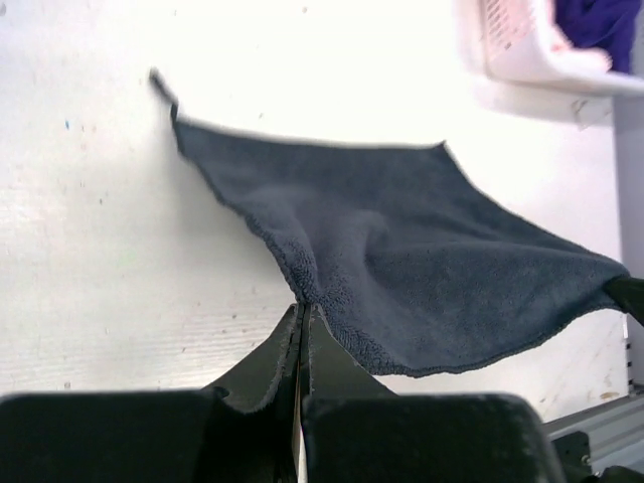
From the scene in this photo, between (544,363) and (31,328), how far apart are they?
0.575 meters

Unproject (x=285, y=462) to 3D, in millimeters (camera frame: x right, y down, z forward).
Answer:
(-7, 36, 65)

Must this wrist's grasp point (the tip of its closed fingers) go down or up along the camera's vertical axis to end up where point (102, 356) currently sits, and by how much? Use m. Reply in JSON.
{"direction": "down", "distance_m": 0.064}

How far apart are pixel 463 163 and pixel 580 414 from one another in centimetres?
40.2

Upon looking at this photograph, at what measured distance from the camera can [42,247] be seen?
29.1 centimetres

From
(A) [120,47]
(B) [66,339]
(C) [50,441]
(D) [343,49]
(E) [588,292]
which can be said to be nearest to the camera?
(C) [50,441]

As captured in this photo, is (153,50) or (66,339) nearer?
(66,339)

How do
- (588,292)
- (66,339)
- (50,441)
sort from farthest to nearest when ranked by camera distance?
(66,339) → (588,292) → (50,441)

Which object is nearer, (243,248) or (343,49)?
(243,248)

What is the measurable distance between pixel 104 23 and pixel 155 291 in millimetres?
221

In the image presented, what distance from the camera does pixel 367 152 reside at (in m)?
0.411

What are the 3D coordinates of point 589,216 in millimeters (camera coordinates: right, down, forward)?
(392, -42, 583)

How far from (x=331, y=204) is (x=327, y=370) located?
0.877ft

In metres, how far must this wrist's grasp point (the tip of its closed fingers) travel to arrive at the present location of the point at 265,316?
0.225

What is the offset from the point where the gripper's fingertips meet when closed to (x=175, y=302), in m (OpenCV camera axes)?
(-0.121, 0.024, 0.182)

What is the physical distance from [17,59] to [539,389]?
65.4 centimetres

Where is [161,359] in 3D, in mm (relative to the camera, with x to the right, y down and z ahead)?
(-139, 95, 324)

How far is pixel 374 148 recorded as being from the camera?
41.8 centimetres

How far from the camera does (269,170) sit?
0.355m

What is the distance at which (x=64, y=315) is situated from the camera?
29.6cm

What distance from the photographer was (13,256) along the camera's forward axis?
0.283 m

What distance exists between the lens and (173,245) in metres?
0.331

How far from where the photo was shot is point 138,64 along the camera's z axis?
32.4 centimetres

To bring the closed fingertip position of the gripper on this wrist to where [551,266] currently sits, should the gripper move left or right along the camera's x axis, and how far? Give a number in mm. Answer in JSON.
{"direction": "right", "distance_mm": 167}

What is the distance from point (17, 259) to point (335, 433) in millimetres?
341

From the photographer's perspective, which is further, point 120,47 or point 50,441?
point 120,47

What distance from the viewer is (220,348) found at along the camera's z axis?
1.130 ft
